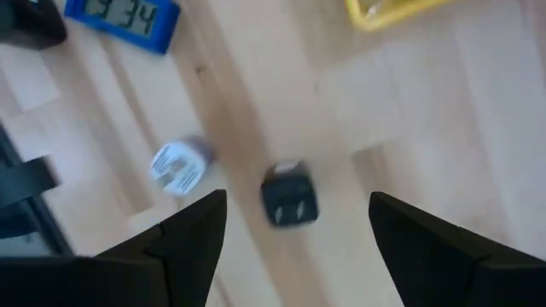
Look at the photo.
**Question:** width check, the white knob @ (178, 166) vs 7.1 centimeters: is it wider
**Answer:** Nope.

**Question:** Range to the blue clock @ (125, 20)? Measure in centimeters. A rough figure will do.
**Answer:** Depth: 17 centimeters.

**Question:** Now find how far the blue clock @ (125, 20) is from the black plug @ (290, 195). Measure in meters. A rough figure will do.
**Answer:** approx 0.15 meters

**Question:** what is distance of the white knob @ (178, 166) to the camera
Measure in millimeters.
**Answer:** It's roughly 167 millimeters from the lens.

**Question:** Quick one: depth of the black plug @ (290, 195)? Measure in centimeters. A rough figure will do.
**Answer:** Roughly 16 centimeters from the viewpoint.

